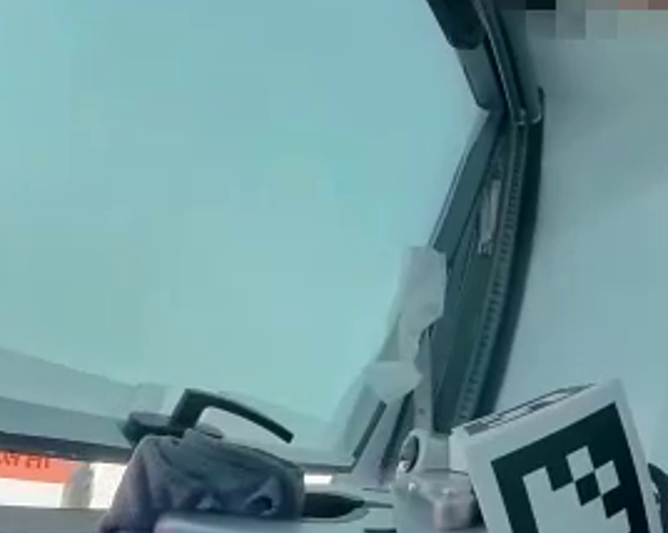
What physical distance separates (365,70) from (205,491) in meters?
0.519

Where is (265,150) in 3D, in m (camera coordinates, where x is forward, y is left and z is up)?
(0.393, 0.067, 0.122)

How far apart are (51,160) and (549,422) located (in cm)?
32.3

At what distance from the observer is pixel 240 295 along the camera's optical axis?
1.309ft

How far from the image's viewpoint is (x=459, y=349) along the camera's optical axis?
25.24 inches

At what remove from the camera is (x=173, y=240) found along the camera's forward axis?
324mm

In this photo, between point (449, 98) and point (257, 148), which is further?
point (449, 98)

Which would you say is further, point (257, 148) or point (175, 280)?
point (257, 148)

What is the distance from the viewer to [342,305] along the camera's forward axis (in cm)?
55.4

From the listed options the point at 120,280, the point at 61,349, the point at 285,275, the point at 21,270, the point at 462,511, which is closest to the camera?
the point at 462,511

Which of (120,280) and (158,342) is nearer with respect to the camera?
(120,280)

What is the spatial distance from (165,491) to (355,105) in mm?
487

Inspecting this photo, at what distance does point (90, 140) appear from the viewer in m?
0.253

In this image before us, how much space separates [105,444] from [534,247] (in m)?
0.743

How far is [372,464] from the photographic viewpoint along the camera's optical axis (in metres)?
0.635

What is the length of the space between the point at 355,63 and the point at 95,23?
1.054 feet

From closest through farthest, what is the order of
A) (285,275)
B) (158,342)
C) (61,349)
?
(61,349)
(158,342)
(285,275)

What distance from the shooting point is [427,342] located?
26.46 inches

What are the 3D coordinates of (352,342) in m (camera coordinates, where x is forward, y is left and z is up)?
(0.596, -0.032, -0.118)

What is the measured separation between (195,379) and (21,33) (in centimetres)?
34.9

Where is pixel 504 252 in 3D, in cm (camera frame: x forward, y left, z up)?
(67.9, -29.9, 3.1)

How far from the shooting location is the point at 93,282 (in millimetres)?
267

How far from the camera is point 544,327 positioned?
2.058 feet
